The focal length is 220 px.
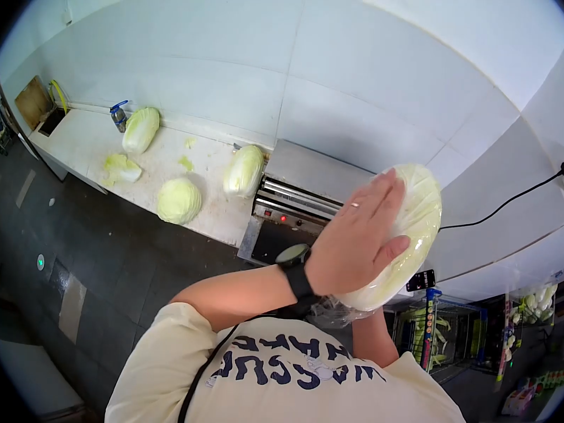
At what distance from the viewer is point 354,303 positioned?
0.894ft

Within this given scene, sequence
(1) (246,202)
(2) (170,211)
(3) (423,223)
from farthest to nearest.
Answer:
(1) (246,202) > (2) (170,211) > (3) (423,223)

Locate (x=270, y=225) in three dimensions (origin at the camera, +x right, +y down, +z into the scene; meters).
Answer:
(-0.035, 0.045, 0.688)

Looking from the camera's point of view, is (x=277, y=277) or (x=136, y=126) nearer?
(x=277, y=277)

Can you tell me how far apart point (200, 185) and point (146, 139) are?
0.39 m

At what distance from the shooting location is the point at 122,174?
0.80 m

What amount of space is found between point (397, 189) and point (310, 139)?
0.62 meters

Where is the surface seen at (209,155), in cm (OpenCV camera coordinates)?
(-32.4, -24.4, 89.7)

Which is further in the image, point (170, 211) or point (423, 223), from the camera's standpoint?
point (170, 211)

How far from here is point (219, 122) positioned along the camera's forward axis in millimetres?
866

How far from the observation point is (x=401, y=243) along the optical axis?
213 mm

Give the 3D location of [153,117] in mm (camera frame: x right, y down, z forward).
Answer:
(-629, -445, 843)

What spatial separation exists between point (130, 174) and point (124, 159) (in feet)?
0.41

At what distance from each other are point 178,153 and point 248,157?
38.7 centimetres

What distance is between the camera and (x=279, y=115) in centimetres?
77.8

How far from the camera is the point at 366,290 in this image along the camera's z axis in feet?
0.85

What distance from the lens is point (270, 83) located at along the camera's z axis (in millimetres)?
759

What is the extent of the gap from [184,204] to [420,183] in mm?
694

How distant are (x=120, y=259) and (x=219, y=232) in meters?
1.28

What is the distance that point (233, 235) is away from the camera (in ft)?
2.56

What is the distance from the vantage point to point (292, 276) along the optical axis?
0.24 m

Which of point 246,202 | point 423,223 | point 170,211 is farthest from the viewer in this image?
point 246,202
